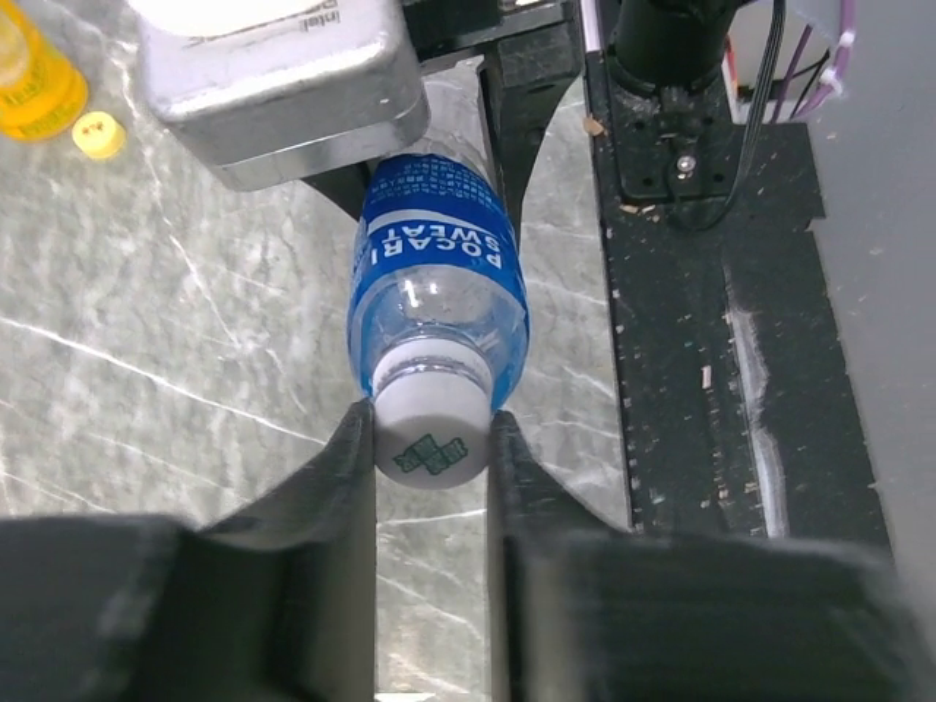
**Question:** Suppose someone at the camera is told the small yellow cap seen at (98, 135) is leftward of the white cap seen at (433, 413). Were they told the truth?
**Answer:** yes

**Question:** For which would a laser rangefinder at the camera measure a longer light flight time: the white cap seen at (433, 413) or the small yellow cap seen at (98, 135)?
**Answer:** the small yellow cap

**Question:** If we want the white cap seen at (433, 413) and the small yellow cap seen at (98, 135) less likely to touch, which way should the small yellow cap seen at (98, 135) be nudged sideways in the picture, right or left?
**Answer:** left

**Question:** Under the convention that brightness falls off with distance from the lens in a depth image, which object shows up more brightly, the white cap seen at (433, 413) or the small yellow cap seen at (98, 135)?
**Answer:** the white cap

